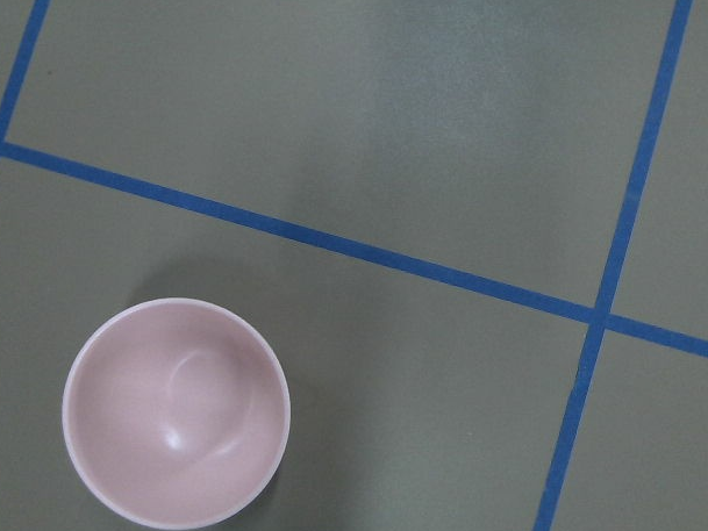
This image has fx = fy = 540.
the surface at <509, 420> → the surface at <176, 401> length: 21 cm.
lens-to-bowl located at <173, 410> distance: 33 cm.
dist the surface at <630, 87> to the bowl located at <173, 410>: 36 cm.
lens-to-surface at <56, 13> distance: 36 cm.
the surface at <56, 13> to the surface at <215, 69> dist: 12 cm.
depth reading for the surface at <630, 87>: 35 cm.
